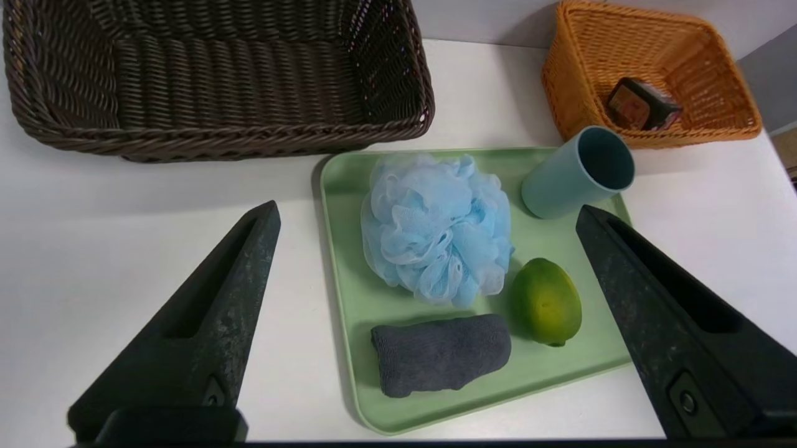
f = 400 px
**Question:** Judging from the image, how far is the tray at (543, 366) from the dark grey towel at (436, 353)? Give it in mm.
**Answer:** Approximately 149 millimetres

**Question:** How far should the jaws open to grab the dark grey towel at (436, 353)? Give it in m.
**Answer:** Approximately 0.056 metres

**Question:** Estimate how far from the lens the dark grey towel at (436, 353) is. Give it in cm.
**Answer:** Approximately 33.2 centimetres

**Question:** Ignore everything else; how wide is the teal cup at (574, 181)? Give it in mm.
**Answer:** Approximately 64 millimetres

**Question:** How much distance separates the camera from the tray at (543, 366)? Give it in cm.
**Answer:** Approximately 41.2 centimetres

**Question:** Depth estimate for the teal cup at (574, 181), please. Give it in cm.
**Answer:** Approximately 38.9 centimetres

